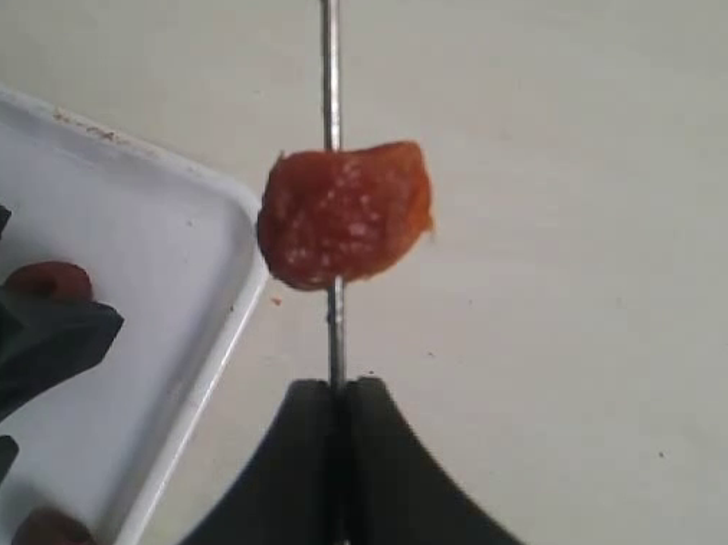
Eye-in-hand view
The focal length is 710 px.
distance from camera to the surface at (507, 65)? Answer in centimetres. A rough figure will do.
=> About 26 centimetres from the camera.
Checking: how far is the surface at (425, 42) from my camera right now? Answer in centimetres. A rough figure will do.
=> Maybe 27 centimetres.
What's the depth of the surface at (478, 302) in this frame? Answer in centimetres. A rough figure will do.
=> 24 centimetres from the camera.
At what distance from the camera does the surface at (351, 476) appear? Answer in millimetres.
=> I'd say 98 millimetres.
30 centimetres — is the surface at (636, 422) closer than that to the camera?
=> Yes.
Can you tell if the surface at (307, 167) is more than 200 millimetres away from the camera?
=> No.
